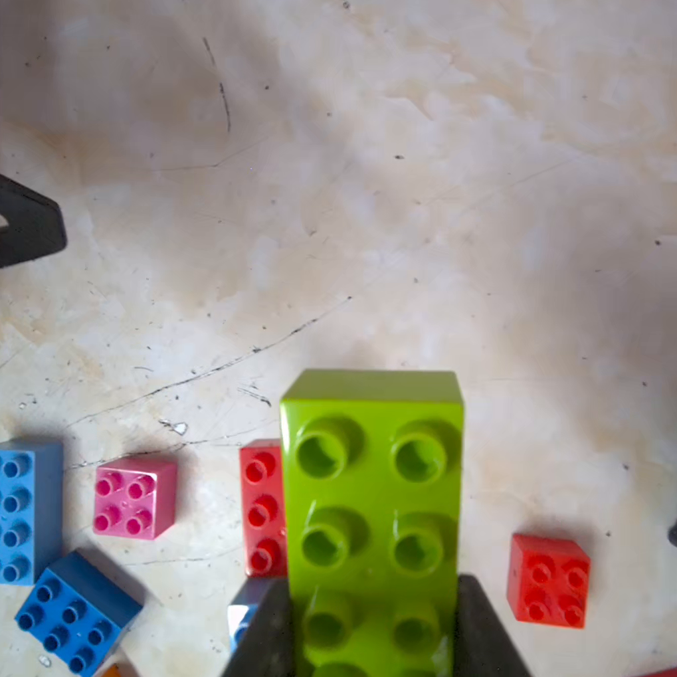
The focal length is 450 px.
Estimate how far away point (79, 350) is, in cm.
24.0
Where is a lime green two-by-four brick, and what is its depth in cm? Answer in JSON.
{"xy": [371, 430], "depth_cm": 7.7}
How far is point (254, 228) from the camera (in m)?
0.233
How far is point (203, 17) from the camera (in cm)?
23.3
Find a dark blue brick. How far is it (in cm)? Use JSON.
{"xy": [78, 612], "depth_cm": 21.9}
